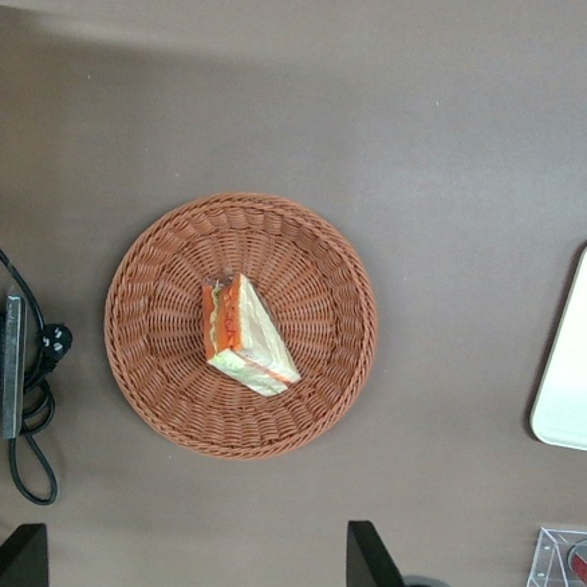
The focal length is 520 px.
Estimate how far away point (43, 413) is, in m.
0.618
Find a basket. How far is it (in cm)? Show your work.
Pixel: (161, 268)
Edge pixels: (103, 325), (377, 325)
Size in the image = 377 - 103 = 274 px
Actual size ≈ 29.2 cm
Distance from the camera = focal length * actual size / size in the image = 520 * 29.2 / 274 = 55.4 cm
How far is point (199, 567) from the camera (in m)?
0.672
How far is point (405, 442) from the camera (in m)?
0.653
